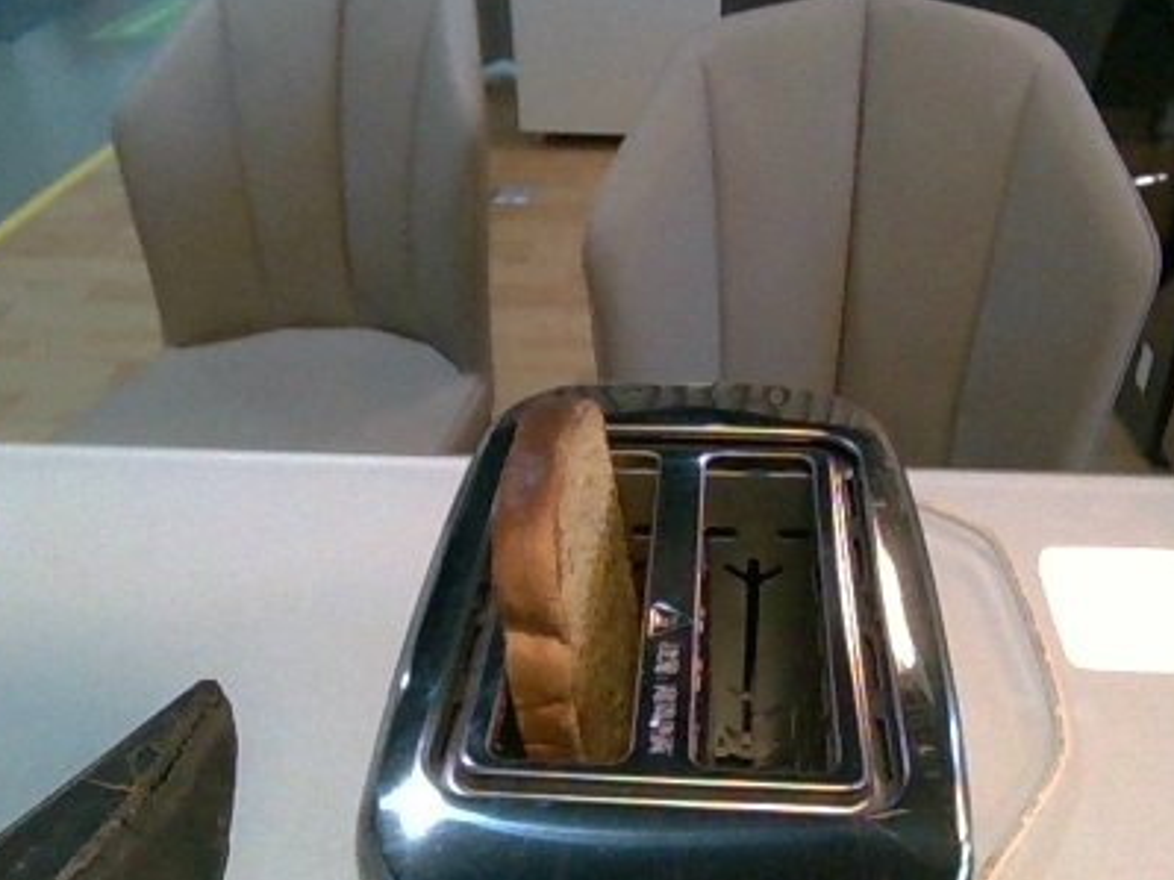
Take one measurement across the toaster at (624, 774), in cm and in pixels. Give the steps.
Physical size ~ 15.0 cm
Edges: (369, 774), (963, 774)
Apparent size = 963 - 369 = 594 px
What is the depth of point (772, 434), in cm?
42.0
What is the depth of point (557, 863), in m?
0.275
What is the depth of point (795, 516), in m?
0.423
